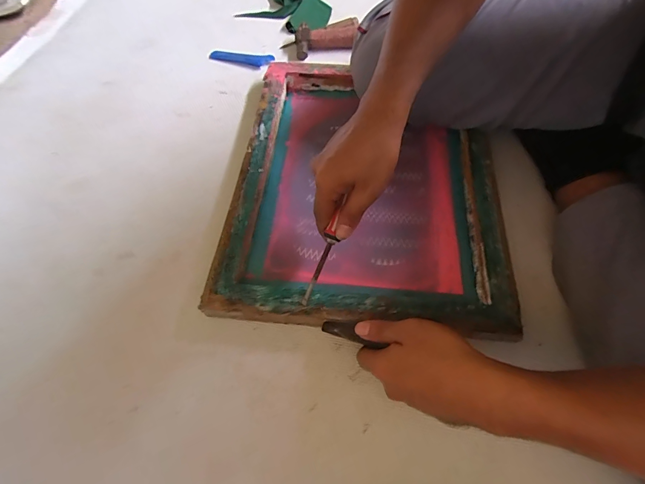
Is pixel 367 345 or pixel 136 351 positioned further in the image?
pixel 136 351

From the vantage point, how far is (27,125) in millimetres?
567

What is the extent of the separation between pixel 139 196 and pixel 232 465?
0.39 meters

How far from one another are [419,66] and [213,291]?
0.32 meters

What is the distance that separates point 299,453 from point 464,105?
46.3 cm

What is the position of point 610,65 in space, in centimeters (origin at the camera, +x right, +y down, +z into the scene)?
(32.9, -20.1, 38.8)

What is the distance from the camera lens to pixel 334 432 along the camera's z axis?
358mm

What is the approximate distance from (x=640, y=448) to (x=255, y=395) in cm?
32.4

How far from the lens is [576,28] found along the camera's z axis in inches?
14.52

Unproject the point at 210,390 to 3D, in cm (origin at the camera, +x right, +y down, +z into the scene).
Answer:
(-12.6, 16.6, 38.1)

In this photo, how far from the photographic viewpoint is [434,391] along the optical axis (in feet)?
0.90

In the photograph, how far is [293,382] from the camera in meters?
0.38

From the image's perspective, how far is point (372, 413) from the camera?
1.195 feet

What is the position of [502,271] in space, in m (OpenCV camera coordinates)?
(0.212, 0.035, 0.401)

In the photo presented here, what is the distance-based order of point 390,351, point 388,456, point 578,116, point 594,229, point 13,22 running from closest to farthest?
1. point 390,351
2. point 388,456
3. point 594,229
4. point 578,116
5. point 13,22

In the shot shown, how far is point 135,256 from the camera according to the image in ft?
1.53

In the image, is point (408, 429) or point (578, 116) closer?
point (408, 429)

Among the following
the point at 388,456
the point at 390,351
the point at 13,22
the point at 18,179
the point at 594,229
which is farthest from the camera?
the point at 13,22

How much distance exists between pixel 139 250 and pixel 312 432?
32.6cm

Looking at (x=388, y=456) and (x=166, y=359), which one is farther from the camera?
(x=166, y=359)

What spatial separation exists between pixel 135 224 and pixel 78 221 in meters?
0.08

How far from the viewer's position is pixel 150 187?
53.0 cm

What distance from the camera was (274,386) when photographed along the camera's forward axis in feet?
1.25
